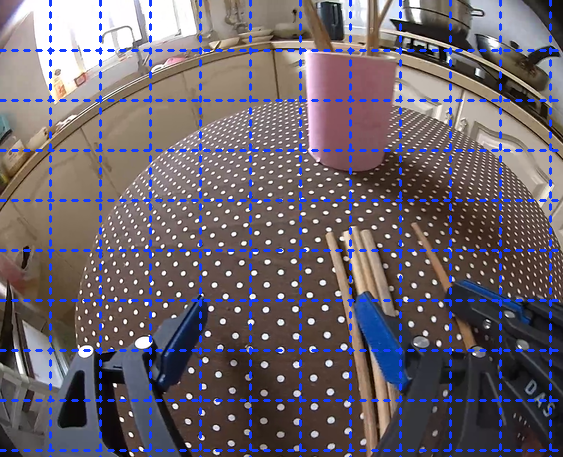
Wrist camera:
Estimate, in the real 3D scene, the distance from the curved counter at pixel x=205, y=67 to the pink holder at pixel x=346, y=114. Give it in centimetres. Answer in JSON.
{"estimate_cm": 84.0}
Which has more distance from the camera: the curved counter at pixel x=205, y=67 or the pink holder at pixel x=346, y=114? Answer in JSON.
{"estimate": "curved counter"}
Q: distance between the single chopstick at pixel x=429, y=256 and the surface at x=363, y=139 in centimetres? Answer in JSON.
{"estimate_cm": 11.3}
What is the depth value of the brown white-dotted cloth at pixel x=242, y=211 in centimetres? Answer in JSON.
{"estimate_cm": 18.1}
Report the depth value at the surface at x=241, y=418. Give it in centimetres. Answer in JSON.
{"estimate_cm": 8.6}
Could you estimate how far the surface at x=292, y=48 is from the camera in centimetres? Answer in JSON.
{"estimate_cm": 71.8}
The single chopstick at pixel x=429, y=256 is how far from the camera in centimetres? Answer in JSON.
{"estimate_cm": 13.7}
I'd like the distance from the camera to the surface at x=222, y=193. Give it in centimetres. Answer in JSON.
{"estimate_cm": 20.0}
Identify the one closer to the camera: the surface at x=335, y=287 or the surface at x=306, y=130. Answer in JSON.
{"estimate": "surface at x=335, y=287"}
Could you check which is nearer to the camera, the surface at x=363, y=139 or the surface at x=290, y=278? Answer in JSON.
{"estimate": "surface at x=290, y=278"}
